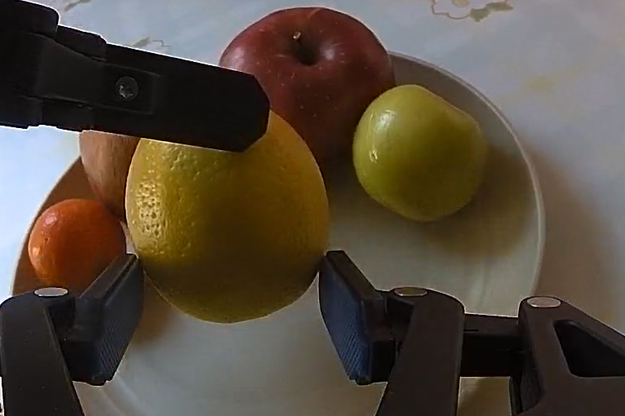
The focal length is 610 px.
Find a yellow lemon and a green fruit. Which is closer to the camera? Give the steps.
Yellow lemon: pixel (229, 233), depth ≈ 12.8 cm
Green fruit: pixel (420, 152), depth ≈ 19.0 cm
Depths: 12.8 < 19.0
Answer: yellow lemon
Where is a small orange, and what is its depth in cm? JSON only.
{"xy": [76, 236], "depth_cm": 21.3}
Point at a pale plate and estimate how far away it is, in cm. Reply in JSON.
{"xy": [270, 373], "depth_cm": 18.6}
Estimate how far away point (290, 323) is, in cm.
19.8
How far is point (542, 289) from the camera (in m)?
0.18
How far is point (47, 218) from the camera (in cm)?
22.0
